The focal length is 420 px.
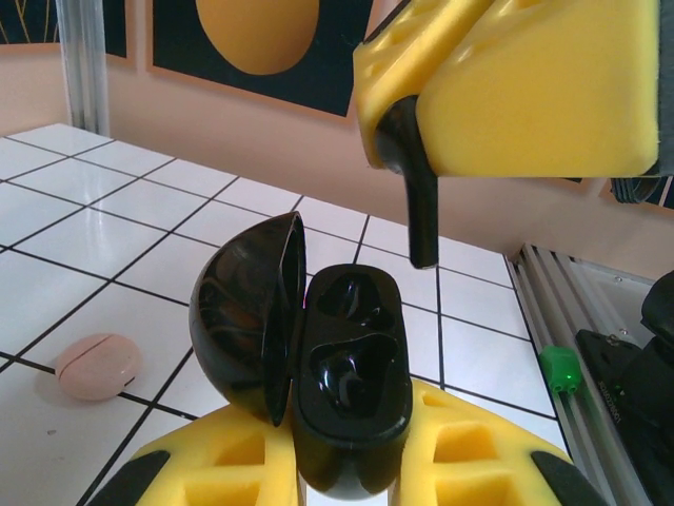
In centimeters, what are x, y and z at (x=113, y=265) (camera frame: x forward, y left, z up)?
(38.2, 20.5, -0.9)

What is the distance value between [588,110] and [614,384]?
0.408 metres

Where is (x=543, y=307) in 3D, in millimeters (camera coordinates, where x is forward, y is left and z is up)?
(511, -258, -64)

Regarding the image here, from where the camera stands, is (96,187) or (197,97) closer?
(96,187)

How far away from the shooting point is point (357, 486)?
0.067 m

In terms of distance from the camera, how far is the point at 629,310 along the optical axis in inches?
21.22

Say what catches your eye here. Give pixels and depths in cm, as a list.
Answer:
- black charging case (353, 369): 7.4 cm
- black earbud (418, 200): 7.7 cm
- small green block (561, 371): 38.8 cm

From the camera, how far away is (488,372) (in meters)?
0.374

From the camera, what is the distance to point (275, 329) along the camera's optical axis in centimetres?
6.6

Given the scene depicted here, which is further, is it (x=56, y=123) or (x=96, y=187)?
(x=56, y=123)

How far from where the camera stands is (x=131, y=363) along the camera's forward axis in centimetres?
27.7

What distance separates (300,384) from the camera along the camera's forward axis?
0.068 m

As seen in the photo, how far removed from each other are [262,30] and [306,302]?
60.6cm

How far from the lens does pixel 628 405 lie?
0.360 m

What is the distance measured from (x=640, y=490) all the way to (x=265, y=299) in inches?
14.62

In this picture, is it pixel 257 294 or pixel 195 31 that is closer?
pixel 257 294

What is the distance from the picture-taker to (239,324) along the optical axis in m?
0.063

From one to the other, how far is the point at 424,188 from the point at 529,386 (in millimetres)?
359
